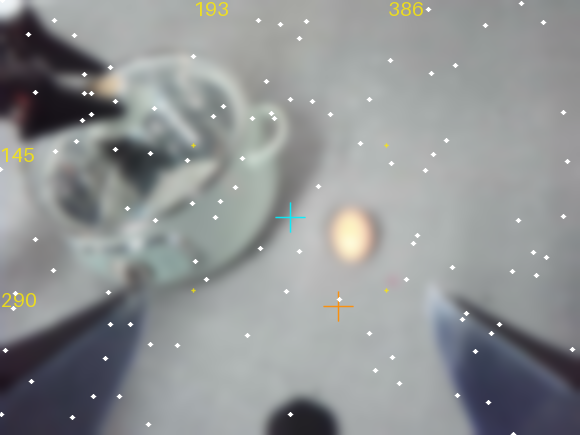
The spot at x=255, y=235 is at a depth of 452 millimeters.
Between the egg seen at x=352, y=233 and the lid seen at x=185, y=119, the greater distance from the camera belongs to the lid.
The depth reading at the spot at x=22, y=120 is 314 millimeters.
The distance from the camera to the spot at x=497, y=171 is 454 millimeters.
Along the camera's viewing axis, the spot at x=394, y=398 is 366 millimeters out.
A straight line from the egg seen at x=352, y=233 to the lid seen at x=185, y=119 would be 238 millimeters long.
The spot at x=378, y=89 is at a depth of 553 millimeters.
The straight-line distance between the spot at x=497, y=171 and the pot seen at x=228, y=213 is 298 millimeters.
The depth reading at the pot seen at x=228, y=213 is 397 millimeters.
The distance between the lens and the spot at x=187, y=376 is 416 millimeters.
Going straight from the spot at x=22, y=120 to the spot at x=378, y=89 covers 412 millimeters.
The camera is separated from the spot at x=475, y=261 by 410 millimeters.
